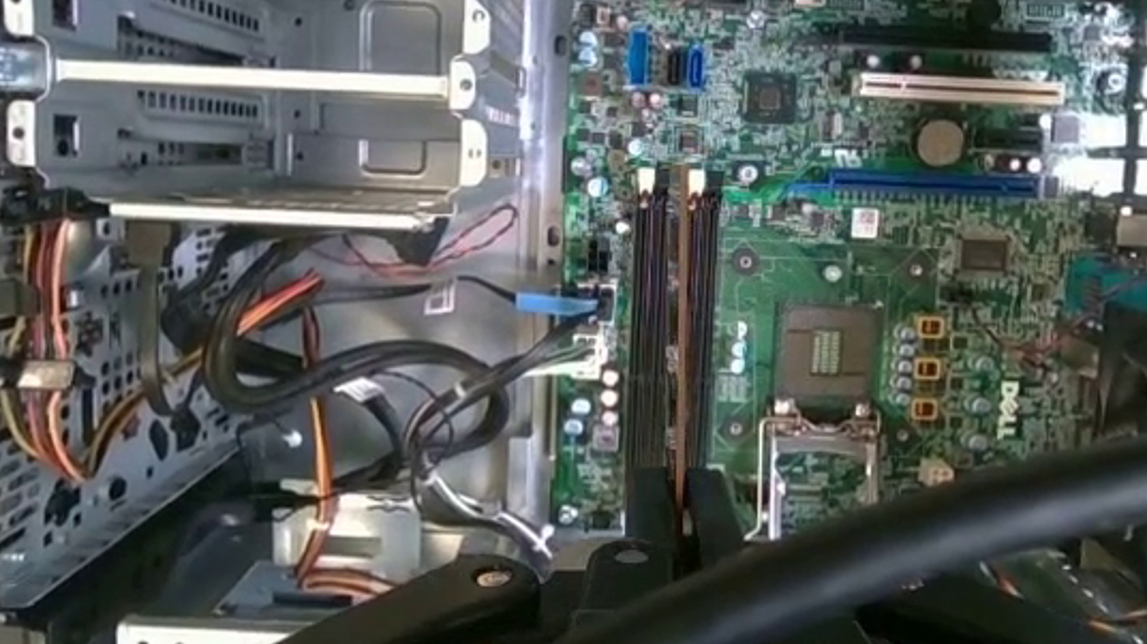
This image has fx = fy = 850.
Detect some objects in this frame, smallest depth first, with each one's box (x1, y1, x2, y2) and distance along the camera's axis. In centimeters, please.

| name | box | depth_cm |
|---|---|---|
| orange wire | [24, 229, 66, 475] | 23.4 |
| orange wire | [45, 220, 88, 481] | 24.3 |
| black cable bundle | [201, 235, 509, 454] | 26.8 |
| black cable bundle | [404, 317, 584, 477] | 32.6 |
| orange wire | [295, 310, 336, 584] | 33.0 |
| orange wire | [302, 569, 392, 597] | 34.2 |

